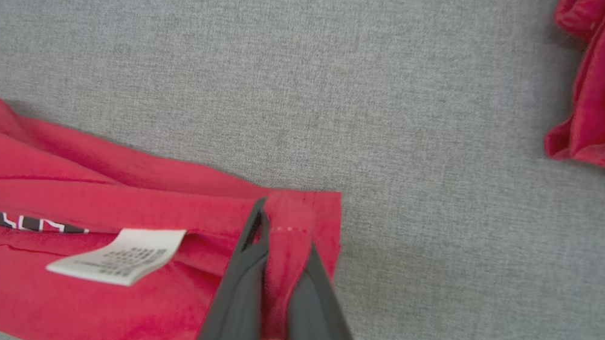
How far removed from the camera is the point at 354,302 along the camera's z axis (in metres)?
0.148

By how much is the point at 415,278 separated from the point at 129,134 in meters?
0.162

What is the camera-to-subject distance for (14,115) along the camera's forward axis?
15.2 centimetres

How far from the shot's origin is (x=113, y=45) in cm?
15.7

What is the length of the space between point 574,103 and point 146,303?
0.219m

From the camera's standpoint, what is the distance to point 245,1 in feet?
0.507

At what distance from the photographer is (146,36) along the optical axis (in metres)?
0.156

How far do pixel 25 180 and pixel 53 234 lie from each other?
3.4cm

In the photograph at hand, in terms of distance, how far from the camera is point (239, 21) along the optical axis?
154 mm

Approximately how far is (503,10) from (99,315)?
25.9cm

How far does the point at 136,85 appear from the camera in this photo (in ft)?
0.507

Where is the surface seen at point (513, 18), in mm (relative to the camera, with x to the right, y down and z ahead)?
(103, -74, 150)

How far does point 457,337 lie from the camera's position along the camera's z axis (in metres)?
0.147

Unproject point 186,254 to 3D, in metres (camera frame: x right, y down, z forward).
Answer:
(-0.056, 0.041, 0.141)
